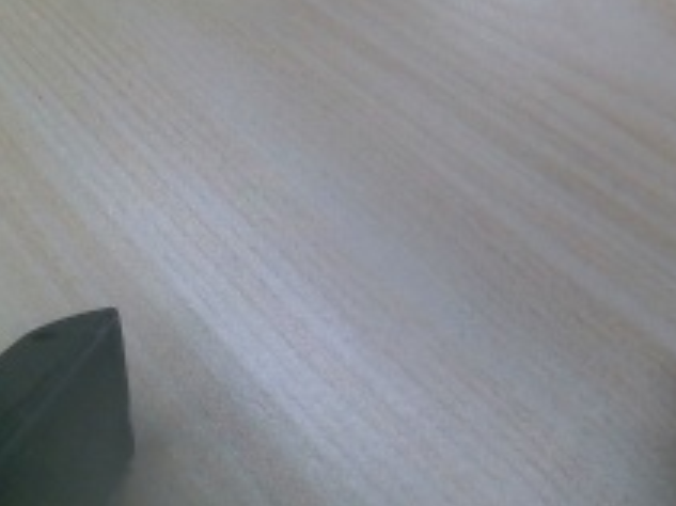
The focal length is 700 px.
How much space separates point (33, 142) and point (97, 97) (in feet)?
0.048

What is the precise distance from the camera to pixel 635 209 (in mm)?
118

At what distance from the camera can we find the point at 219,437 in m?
0.101

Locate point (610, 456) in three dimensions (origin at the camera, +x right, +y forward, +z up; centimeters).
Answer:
(3.9, 9.6, -2.9)

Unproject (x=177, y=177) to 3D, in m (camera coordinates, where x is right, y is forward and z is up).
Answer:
(-0.028, 0.126, 0.013)

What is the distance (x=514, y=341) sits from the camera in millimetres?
106

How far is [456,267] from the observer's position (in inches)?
4.48

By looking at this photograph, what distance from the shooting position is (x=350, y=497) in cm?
9.5

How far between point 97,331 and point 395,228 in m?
0.054

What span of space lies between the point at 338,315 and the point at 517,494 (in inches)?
1.50

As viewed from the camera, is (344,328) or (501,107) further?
(501,107)

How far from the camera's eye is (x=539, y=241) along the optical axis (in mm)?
115

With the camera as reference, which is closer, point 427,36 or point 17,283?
point 17,283

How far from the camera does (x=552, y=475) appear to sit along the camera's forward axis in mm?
95

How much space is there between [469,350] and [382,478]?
2.4 centimetres

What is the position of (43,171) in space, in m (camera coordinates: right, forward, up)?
(-0.053, 0.128, 0.015)

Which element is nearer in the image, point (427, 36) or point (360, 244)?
point (360, 244)

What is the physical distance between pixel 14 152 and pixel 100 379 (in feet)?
0.224

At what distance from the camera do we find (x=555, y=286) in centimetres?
11.1

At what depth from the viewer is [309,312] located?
0.364 feet
